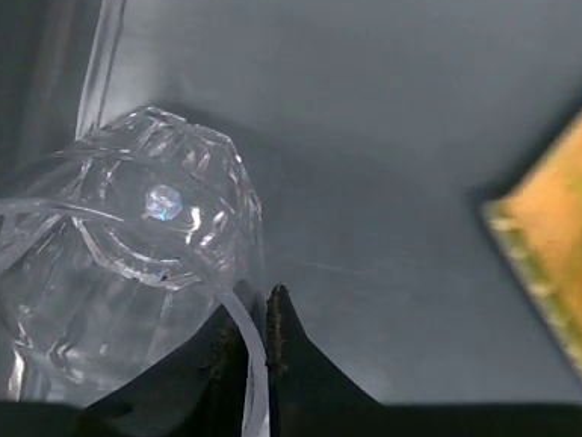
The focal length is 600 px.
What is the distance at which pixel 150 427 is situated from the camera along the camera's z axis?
0.062 metres

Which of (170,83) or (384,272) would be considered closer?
(170,83)

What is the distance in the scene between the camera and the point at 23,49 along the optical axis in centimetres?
18.8

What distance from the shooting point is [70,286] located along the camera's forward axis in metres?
0.189

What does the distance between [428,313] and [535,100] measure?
3.77 inches

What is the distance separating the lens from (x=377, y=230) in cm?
23.5

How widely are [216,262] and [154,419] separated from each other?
137 millimetres

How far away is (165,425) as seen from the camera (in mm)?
64

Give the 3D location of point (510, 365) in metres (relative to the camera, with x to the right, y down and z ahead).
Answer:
(0.096, 0.064, 0.260)

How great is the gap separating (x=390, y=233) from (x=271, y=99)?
2.79 inches

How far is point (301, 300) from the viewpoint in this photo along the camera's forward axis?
0.235 meters

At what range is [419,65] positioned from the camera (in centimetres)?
22.5

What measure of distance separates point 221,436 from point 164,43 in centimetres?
15.2

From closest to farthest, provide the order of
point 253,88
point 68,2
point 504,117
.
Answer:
point 68,2 < point 253,88 < point 504,117

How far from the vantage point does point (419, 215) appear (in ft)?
0.780

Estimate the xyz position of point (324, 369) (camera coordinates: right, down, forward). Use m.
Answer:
(0.005, 0.023, 0.091)

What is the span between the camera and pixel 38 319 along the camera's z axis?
184 millimetres

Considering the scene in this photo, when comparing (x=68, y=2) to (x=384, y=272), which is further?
(x=384, y=272)

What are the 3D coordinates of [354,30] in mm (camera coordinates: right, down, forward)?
(23, -68, 218)

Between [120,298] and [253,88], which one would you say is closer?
[120,298]

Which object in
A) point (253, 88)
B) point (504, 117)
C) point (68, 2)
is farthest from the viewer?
point (504, 117)

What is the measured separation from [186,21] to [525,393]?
0.212 m
